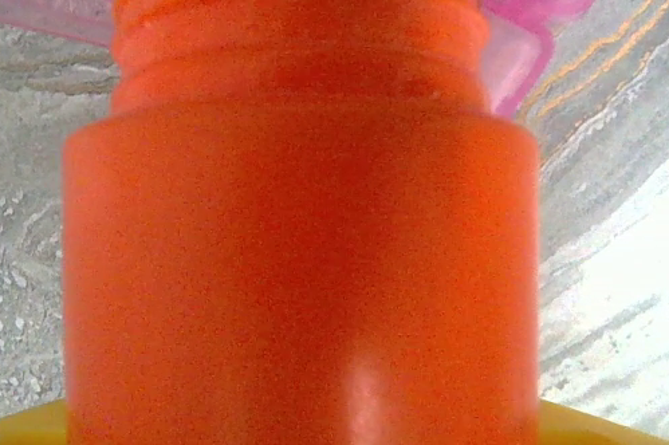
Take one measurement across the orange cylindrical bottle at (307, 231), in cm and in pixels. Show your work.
Real size ≈ 5.4 cm
Opposite edges: (65, 231), (535, 231)
Size in the image = 535 − 65 = 470 px
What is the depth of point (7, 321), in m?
0.153
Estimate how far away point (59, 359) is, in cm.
15.4
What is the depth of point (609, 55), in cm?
9.0
